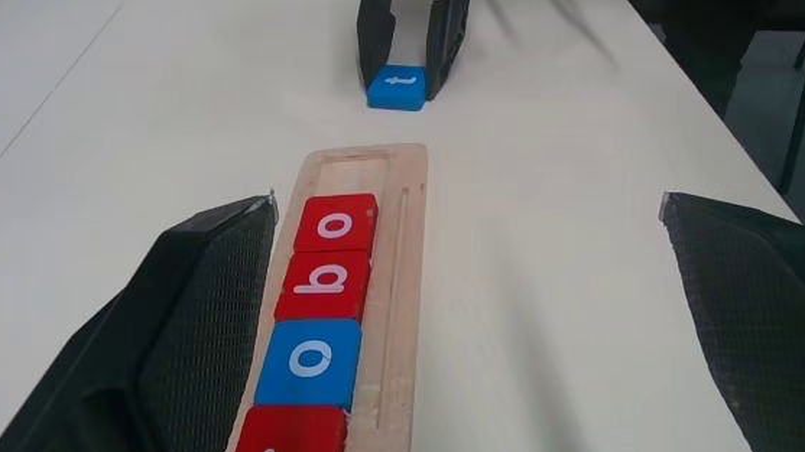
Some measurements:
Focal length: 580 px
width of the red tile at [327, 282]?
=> 3.4 centimetres
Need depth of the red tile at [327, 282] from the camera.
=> 22.9 centimetres
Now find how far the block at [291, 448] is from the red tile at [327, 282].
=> 6.6 centimetres
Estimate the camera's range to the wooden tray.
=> 28.8 centimetres
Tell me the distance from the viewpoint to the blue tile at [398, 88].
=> 33.7 centimetres
